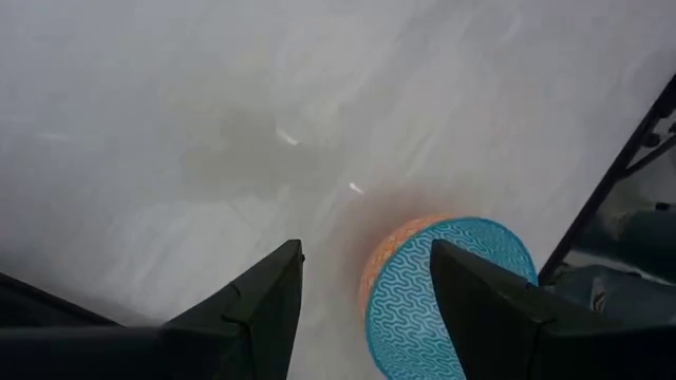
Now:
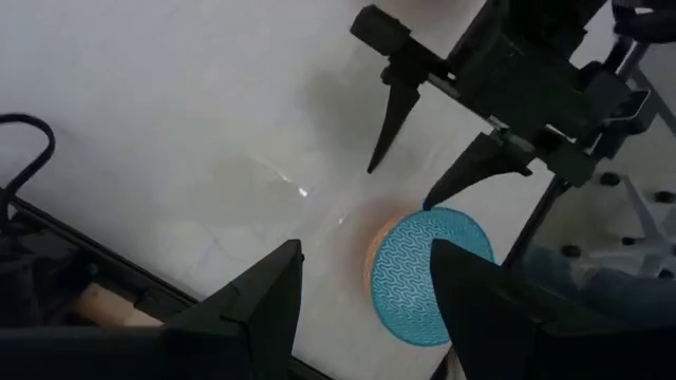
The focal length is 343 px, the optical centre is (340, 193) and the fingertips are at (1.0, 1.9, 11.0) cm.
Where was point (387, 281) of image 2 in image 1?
[391, 302]
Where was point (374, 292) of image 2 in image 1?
[372, 319]
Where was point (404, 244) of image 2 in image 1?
[414, 255]
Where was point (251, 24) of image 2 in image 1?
out of view
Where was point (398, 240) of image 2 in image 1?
[408, 250]
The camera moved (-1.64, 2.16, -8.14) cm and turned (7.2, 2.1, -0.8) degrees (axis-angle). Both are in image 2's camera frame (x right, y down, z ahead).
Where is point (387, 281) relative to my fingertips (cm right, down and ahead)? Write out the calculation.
In image 1: (391, 302)
Lens distortion: small
Corrected for the turn = (391, 302) rotated by (-7.2, -2.1, 0.8) degrees = (379, 352)
Disparity in y = 352 - 281 = 71 px
Pixels from centre = 352 - 193 = 159 px
Depth = (focal length * move down - pixels from centre * move ahead) / disparity = (343 * 2.16 - 159 * (-8.14)) / 71 = (740.88 - (-1294.26)) / 71 = 2035.14 / 71 = 28.7 cm
Right of the camera = (x - centre x) * depth / focal length = (387 - 340) * 28.7 / 343 = 3.9 cm
Down from the camera = (y - centre y) * depth / focal length = (281 - 193) * 28.7 / 343 = 7.4 cm
From the fingertips = (right, down, depth) - fingertips = (3.9, 7.4, 28.7) - (1.0, 1.9, 11.0) = (2.9, 5.5, 17.7) cm
Between the fingers? no
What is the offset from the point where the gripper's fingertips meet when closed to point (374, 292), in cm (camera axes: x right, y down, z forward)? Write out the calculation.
In image 1: (372, 319)
Lens distortion: small
Corrected for the turn = (372, 319) rotated by (-7.2, -2.1, 0.8) degrees = (359, 371)
Disparity in y = 371 - 292 = 79 px
Pixels from centre = 371 - 193 = 178 px
Depth = (focal length * move down - pixels from centre * move ahead) / disparity = (343 * 2.16 - 178 * (-8.14)) / 79 = (740.88 - (-1448.92)) / 79 = 2189.8 / 79 = 27.7 cm
Right of the camera = (x - centre x) * depth / focal length = (374 - 340) * 27.7 / 343 = 2.7 cm
Down from the camera = (y - centre y) * depth / focal length = (292 - 193) * 27.7 / 343 = 8.0 cm
From the fingertips = (right, down, depth) - fingertips = (2.7, 8.0, 27.7) - (1.0, 1.9, 11.0) = (1.7, 6.1, 16.7) cm
Between the fingers? no
